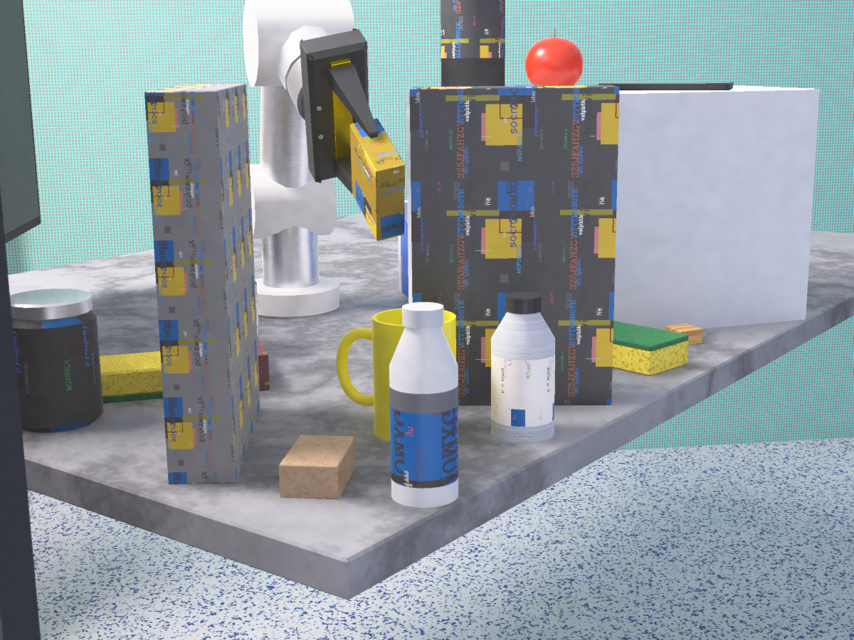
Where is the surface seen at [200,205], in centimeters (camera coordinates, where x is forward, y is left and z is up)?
(86.7, 16.6, 8.4)

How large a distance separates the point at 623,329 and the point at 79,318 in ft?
1.85

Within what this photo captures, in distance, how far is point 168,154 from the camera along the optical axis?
2.815ft

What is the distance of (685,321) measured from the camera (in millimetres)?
1398

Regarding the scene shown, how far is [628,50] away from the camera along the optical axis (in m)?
3.41

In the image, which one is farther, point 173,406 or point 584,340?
point 584,340

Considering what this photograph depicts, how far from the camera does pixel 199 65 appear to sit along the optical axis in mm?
3258

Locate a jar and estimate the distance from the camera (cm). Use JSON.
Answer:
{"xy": [56, 359], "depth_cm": 102.6}

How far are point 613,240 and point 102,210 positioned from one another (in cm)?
249.2

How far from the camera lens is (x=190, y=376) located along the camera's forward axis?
0.90 m

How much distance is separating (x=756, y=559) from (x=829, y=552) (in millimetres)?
191

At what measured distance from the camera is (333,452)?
90.4cm

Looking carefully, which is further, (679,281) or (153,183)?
(679,281)

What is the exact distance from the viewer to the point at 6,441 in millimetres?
544

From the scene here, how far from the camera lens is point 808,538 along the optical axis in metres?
3.00

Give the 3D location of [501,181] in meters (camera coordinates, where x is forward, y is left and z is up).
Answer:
(1.062, -0.067, 0.124)

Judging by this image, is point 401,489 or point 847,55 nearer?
point 401,489

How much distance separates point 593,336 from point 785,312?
44.8cm
